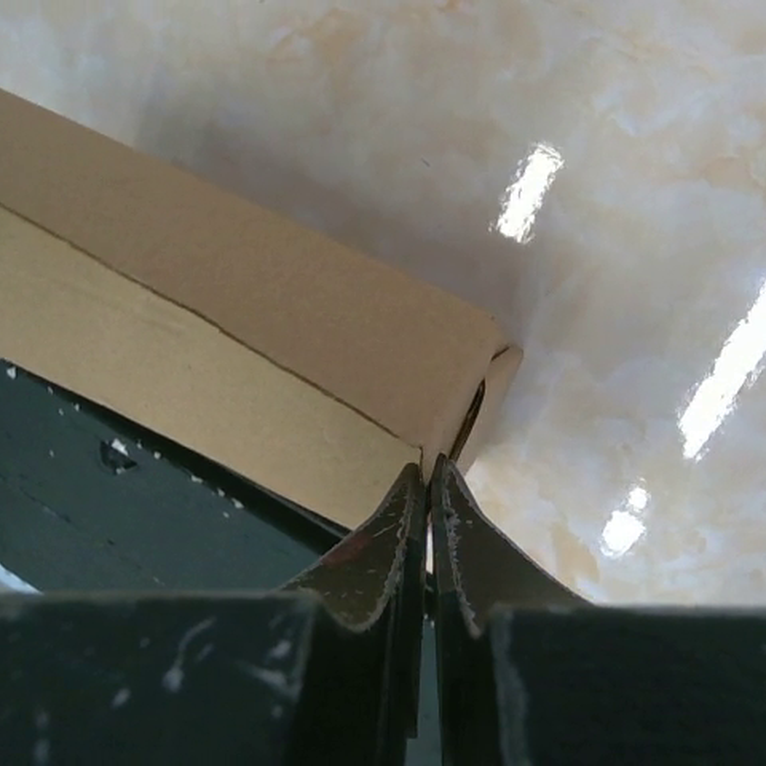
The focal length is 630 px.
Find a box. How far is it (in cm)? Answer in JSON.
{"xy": [296, 359], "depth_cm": 15.2}
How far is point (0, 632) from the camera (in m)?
0.032
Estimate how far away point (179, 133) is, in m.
0.250
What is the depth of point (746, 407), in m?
0.222
